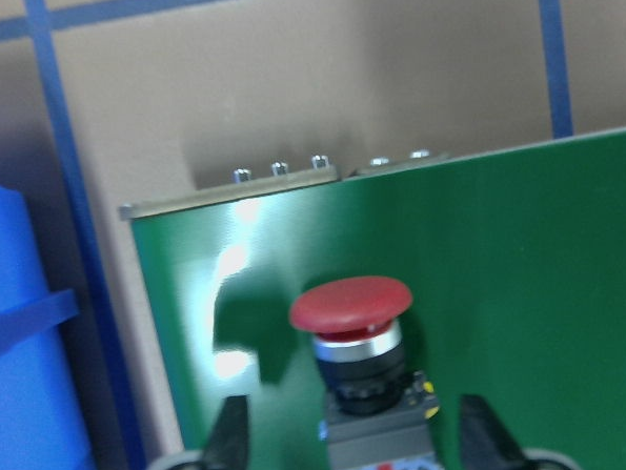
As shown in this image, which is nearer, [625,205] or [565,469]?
[565,469]

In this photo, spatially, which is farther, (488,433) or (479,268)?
(479,268)

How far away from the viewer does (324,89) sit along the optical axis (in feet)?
0.775

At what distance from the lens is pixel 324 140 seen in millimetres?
239

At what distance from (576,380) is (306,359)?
101 mm

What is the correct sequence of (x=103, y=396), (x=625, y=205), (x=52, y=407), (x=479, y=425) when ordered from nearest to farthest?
(x=479, y=425) < (x=625, y=205) < (x=52, y=407) < (x=103, y=396)

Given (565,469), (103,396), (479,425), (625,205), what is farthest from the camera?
(103,396)

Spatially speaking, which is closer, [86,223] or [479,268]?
[479,268]

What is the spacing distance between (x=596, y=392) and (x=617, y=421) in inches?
0.56

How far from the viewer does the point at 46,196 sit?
0.801 feet

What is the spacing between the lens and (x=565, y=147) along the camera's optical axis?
6.71 inches

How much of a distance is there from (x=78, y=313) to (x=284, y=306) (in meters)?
0.131

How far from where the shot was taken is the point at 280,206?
0.570ft

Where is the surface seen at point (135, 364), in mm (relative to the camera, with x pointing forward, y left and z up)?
(252, 91, -67)

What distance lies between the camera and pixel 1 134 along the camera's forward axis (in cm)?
24.1

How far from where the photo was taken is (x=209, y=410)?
182 millimetres

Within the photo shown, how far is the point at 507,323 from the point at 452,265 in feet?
0.098

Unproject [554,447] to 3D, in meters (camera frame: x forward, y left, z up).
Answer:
(0.182, -0.092, -0.081)

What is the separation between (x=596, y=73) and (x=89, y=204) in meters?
0.255

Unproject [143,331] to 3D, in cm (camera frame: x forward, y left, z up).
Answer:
(25.0, 8.6, -4.9)

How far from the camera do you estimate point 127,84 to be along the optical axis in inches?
9.36

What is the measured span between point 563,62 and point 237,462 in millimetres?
226

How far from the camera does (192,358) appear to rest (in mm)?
180
